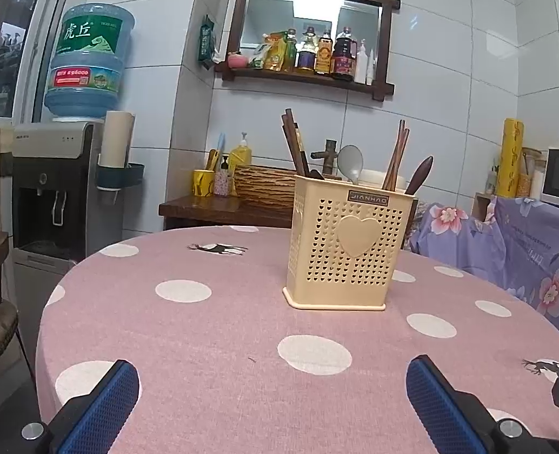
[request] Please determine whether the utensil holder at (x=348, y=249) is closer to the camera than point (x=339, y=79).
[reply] yes
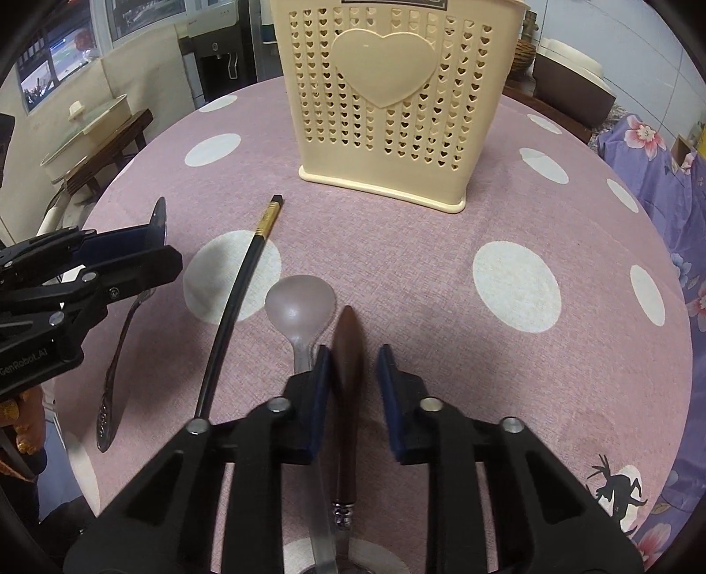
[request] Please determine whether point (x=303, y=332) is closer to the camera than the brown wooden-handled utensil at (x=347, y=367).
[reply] no
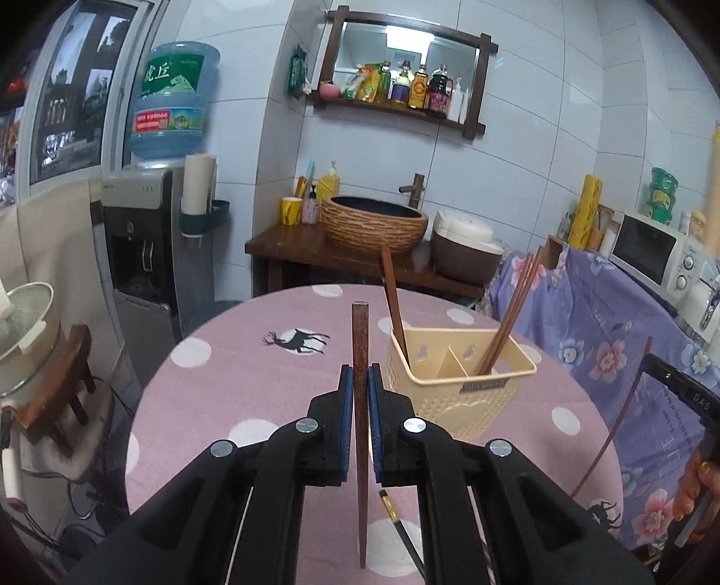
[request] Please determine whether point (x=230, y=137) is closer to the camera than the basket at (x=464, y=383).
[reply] no
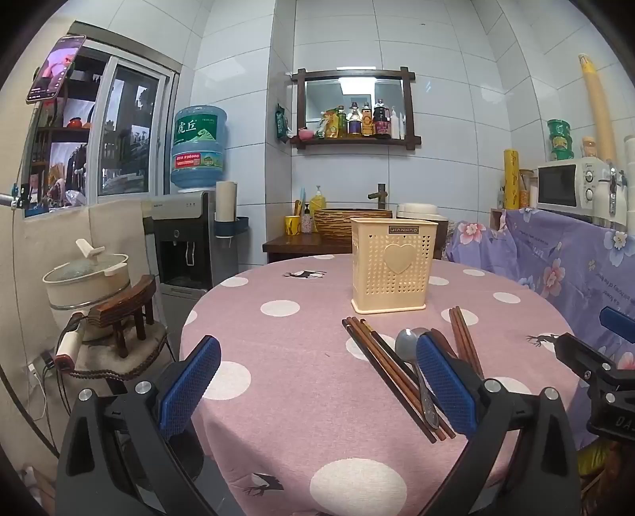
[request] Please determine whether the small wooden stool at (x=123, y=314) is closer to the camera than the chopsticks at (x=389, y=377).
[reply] no
